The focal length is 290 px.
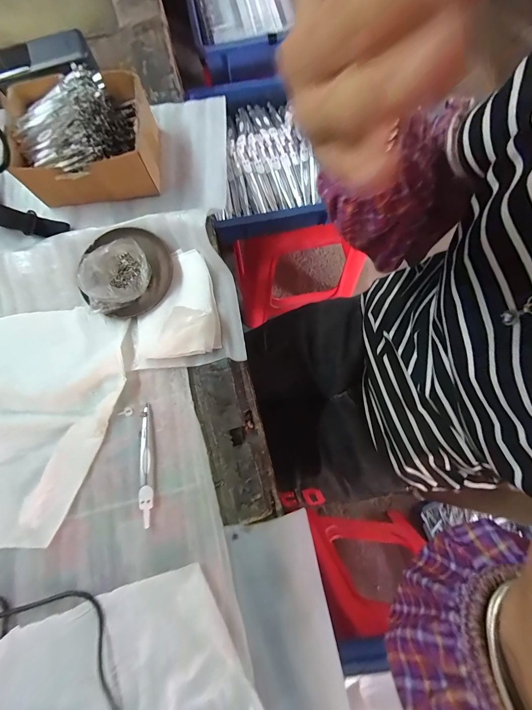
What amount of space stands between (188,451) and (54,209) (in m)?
0.375

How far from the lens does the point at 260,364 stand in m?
0.495

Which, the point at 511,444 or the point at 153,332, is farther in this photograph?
the point at 153,332

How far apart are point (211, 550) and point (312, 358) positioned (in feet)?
0.927

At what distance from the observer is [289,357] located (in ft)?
1.647

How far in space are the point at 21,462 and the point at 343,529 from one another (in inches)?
28.10

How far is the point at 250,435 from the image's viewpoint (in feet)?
1.126

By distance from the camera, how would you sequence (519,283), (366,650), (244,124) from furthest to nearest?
(244,124)
(366,650)
(519,283)

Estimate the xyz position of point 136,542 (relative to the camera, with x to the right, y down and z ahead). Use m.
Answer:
(-0.140, 0.203, 0.316)

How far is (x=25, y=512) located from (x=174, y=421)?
179mm

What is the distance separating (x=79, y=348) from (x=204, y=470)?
0.213 meters

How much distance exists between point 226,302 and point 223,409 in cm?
13.3

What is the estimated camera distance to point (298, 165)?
0.523 metres

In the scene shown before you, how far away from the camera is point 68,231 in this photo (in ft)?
1.249

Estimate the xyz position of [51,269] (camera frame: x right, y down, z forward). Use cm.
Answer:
(-26.7, -10.6, 36.3)

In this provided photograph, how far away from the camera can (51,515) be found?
31.9cm

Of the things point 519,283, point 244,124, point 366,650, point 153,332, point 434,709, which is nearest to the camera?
point 434,709

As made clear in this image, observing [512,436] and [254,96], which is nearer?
[512,436]

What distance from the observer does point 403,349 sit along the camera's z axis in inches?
14.38

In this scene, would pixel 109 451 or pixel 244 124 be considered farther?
pixel 244 124

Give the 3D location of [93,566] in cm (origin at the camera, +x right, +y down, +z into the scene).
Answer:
(-18.3, 22.5, 31.1)

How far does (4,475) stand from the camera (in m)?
0.329

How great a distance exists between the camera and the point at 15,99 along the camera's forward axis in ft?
1.146
